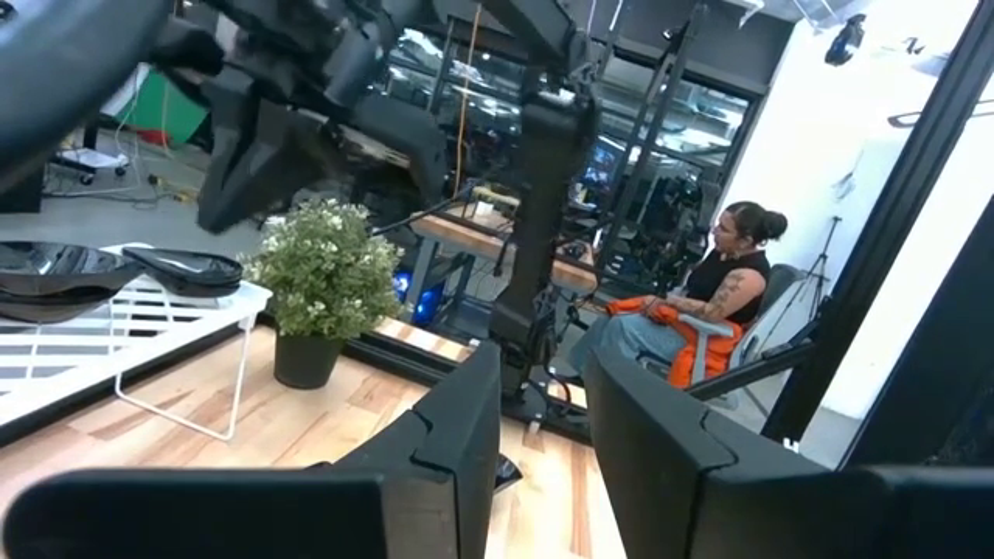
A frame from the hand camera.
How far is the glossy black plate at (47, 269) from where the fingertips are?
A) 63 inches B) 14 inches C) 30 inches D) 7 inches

B) 14 inches

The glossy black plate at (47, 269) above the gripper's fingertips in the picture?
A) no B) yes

B) yes

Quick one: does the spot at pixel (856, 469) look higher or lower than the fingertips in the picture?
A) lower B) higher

A) lower

